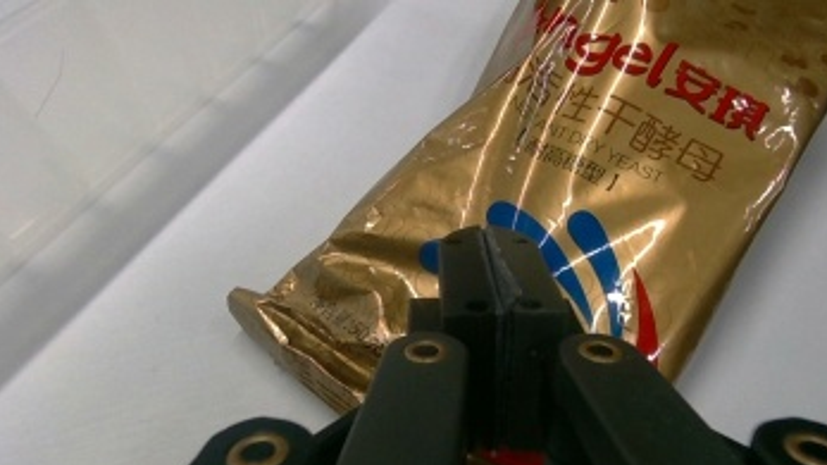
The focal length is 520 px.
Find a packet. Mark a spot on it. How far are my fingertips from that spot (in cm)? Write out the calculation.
Where the fingertips would meet: pixel (494, 295), depth: about 11.2 cm
Packet: pixel (620, 149), depth: about 10.1 cm
Ahead = object depth - fingertip depth = 10.1 - 11.2 = -1.1 cm
Right of the fingertips: about 2.4 cm
Down from the fingertips: about -2.9 cm
Distance = sqrt(ahead^2 + right^2 + down^2) = sqrt((-1.1)^2 + 2.4^2 + (-2.9)^2) = 3.9 cm
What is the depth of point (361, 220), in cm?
11.0
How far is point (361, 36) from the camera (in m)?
0.191
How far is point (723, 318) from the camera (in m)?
0.132
